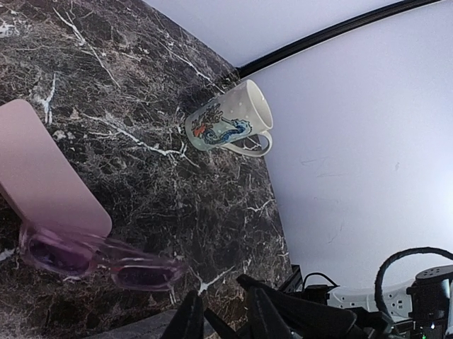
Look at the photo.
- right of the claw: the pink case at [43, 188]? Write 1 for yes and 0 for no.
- 0
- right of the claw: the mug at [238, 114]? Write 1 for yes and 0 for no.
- 1
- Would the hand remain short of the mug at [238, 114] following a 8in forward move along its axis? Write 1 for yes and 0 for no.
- 1
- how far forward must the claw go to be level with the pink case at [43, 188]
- Approx. 8.7cm
